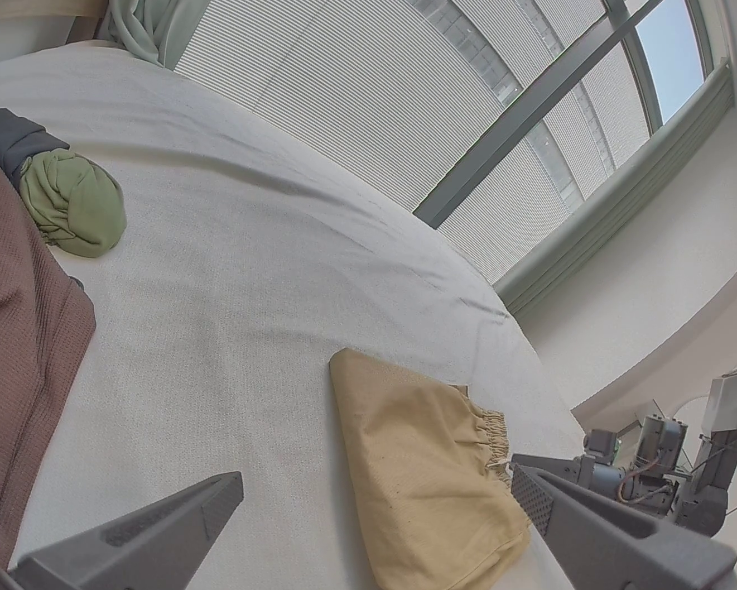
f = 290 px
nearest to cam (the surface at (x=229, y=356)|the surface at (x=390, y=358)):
the surface at (x=229, y=356)
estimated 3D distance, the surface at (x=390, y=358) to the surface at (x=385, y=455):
0.172 m
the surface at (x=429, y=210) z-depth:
1.455 m
